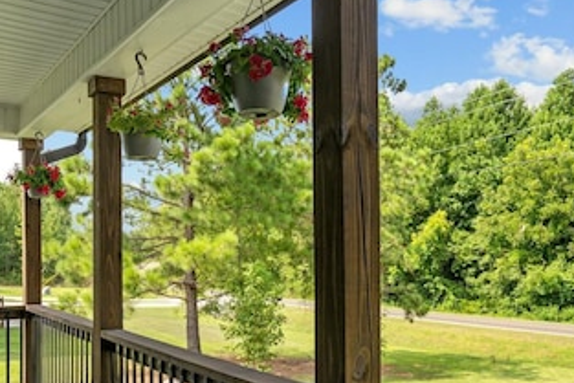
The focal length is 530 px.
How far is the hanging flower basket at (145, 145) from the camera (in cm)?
290.8
